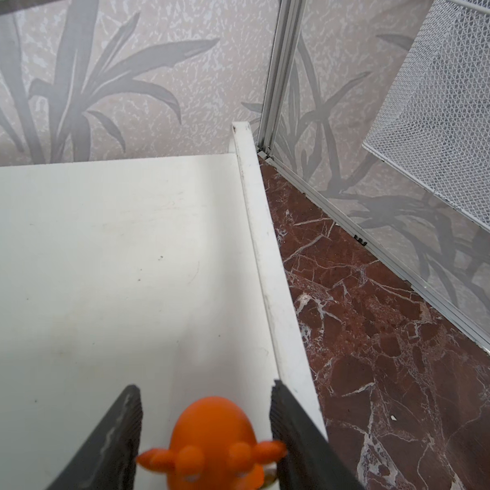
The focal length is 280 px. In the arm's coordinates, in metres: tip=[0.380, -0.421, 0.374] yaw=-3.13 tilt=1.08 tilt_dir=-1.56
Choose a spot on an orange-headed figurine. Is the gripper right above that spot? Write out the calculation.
Orange-headed figurine: pixel (212, 441)
Where the gripper would land: (203, 402)
Error right in the image ≈ 0.002 m
Error up in the image ≈ -0.011 m
Image right, in the arm's axes = (cos(yaw), sin(yaw)) = (cos(-3.13), sin(-3.13)) = (-1.000, -0.012)
Image up, in the arm's axes = (-sin(yaw), cos(yaw)) = (0.012, -1.000)
Move = error right * image right + error up * image up = 0.002 * (-1.000, -0.012) + (-0.011) * (0.012, -1.000) = (-0.002, 0.011) m
Target = tip + move = (0.380, -0.421) + (-0.002, 0.011) = (0.378, -0.410) m
Distance to move = sqrt((-0.002)^2 + 0.011^2) = 0.011 m
Lined up (within 0.02 m)? 0.011 < 0.02, so yes
